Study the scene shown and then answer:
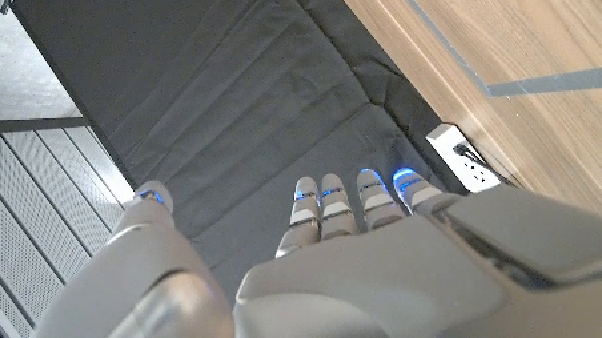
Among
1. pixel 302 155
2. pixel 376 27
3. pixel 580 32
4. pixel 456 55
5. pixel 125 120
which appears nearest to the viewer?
pixel 580 32

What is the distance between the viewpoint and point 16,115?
4.792 ft

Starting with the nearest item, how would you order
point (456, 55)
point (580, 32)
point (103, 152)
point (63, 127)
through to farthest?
point (580, 32), point (456, 55), point (63, 127), point (103, 152)

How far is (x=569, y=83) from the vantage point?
0.303 m

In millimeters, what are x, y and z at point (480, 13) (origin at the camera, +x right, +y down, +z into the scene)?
(180, -147, 332)

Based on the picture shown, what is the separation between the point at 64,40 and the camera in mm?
944

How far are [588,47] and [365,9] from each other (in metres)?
0.419

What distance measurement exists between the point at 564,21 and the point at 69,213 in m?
1.930

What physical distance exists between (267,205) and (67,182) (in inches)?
56.57

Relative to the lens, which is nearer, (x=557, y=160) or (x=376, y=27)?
(x=557, y=160)

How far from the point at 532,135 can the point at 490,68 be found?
4.08 inches

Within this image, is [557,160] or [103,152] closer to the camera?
[557,160]

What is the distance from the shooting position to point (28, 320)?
3.423ft

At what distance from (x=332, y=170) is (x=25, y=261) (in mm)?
1388

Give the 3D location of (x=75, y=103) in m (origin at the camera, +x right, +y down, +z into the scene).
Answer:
(-0.838, -0.225, 0.973)

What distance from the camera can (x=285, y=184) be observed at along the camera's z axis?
33.83 inches

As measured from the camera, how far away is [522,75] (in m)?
0.350

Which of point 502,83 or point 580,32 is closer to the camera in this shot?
point 580,32

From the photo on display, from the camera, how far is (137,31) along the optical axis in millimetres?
880

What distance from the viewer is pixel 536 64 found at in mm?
320

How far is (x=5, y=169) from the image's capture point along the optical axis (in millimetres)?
1288

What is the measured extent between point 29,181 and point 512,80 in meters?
1.946

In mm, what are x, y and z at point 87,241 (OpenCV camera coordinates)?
(-1168, 366, 1458)
